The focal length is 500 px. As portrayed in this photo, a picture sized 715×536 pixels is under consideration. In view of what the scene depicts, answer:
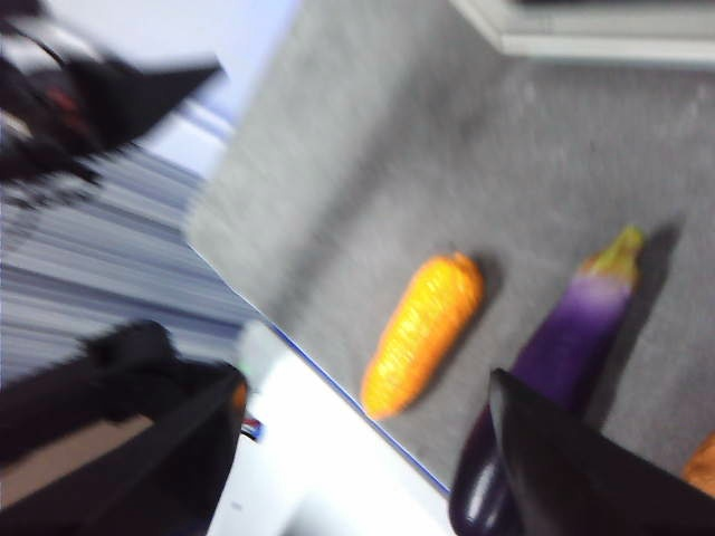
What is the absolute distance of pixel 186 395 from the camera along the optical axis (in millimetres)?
394

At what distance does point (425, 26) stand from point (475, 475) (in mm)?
447

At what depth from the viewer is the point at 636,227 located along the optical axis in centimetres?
31.1

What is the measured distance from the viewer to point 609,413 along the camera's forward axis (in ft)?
0.945

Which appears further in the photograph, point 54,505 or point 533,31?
point 533,31

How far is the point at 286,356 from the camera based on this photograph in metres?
0.506

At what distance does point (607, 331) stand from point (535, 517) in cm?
20.4

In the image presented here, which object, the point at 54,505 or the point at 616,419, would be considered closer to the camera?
the point at 54,505

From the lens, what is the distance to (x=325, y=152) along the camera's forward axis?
572 millimetres

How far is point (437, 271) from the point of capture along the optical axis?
35.3 cm

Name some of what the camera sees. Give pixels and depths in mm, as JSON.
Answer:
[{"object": "corn cob", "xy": [425, 331], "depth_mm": 349}, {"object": "eggplant", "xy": [564, 341], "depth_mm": 276}]

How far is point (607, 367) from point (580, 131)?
0.548ft

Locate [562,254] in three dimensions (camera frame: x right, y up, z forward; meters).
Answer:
(0.131, 0.008, 0.338)

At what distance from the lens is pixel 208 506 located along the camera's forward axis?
0.101m

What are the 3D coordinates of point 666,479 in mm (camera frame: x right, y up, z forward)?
(44, -32, 75)

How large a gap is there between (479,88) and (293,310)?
278 millimetres

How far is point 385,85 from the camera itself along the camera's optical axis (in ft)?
1.750

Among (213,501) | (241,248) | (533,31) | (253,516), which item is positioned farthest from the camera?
(241,248)
